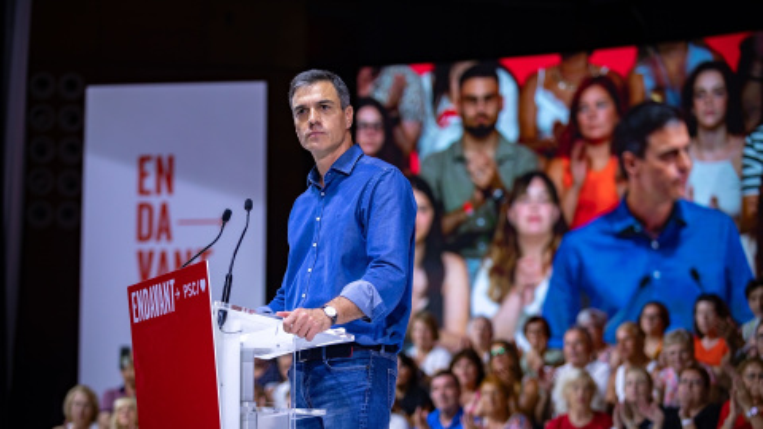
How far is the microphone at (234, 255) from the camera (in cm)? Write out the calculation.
Edges: (250, 199), (218, 325)
True span across the view ≈ 27.9 cm
Apparent span = √((250 - 218)² + (325 - 199)²) = 130 px
Focal length ≈ 1890 px
Distance = focal length · true span / apparent span = 1890 · 27.9 / 130 = 405.6 cm
